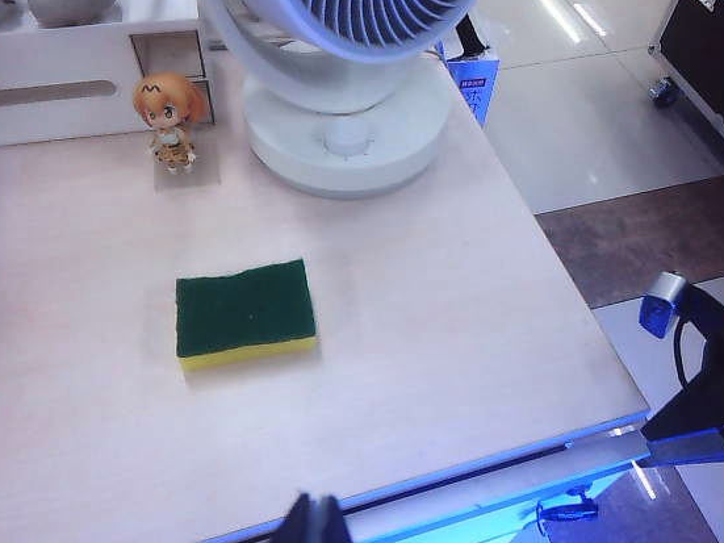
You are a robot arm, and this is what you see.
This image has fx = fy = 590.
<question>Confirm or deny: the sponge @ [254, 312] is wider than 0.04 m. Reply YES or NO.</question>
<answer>YES</answer>
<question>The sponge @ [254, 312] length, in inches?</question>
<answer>about 4 in</answer>
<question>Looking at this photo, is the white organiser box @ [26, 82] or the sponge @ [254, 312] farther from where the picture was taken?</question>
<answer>the white organiser box</answer>
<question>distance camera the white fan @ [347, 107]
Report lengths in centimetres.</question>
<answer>about 56 cm</answer>
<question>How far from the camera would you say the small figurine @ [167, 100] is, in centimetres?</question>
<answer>about 52 cm</answer>
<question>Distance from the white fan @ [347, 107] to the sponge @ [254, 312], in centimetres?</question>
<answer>about 22 cm</answer>
